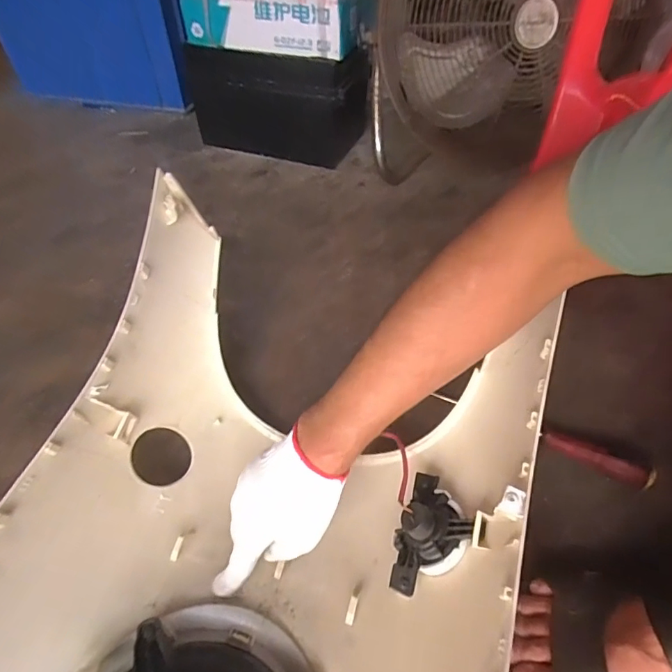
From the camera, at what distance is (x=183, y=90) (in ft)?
3.789

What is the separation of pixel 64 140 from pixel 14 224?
0.386 metres

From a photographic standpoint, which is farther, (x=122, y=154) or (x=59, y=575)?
(x=122, y=154)

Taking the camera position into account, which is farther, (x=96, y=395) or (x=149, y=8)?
(x=149, y=8)

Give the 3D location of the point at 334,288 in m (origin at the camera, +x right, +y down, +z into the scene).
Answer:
(-0.002, -0.075, 0.726)

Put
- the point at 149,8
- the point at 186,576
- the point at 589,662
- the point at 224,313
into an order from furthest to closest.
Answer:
the point at 149,8, the point at 224,313, the point at 186,576, the point at 589,662

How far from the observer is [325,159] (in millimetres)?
1096

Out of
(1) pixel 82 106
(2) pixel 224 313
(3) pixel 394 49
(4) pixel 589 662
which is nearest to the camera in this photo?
(4) pixel 589 662

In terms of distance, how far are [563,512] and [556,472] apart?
4.9 centimetres

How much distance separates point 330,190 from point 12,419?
661mm

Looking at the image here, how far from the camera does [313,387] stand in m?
0.585

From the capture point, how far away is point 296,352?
636 millimetres

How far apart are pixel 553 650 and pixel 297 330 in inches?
17.93

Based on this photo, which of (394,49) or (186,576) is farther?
(394,49)

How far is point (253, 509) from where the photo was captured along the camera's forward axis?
392 mm

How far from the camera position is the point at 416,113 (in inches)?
33.31

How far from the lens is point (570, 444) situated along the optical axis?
1.703 feet

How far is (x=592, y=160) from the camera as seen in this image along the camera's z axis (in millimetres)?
246

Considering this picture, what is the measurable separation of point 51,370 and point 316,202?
1.775ft

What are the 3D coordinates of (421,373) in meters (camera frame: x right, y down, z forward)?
(0.059, 0.026, 0.322)

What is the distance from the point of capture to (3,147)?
1044 mm

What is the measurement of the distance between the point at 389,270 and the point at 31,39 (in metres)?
1.127

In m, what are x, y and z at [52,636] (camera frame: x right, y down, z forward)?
(-0.220, 0.233, 0.359)
